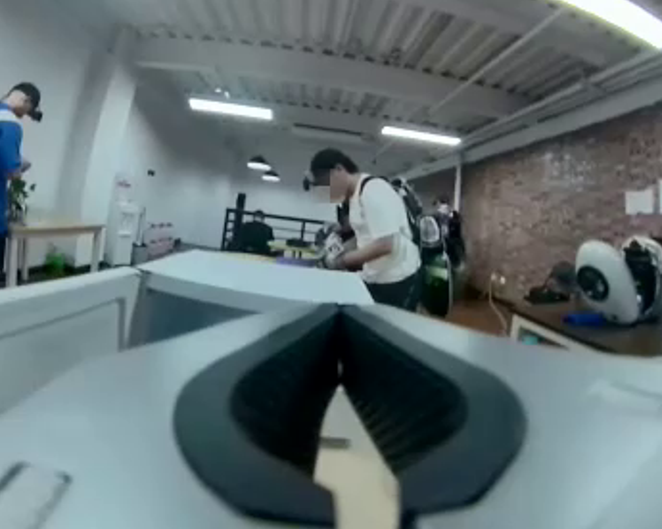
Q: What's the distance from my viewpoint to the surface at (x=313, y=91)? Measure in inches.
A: I'd say 146.7 in.
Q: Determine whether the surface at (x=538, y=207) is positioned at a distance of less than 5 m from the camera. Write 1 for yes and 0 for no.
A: 1
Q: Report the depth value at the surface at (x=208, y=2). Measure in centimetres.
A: Roughly 182.5 cm from the viewpoint.
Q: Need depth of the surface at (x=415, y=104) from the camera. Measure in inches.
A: Roughly 148.5 in from the viewpoint.
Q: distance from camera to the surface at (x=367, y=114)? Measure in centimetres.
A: 441.7 cm, roughly.
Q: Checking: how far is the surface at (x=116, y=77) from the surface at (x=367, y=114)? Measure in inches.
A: ~150.1 in
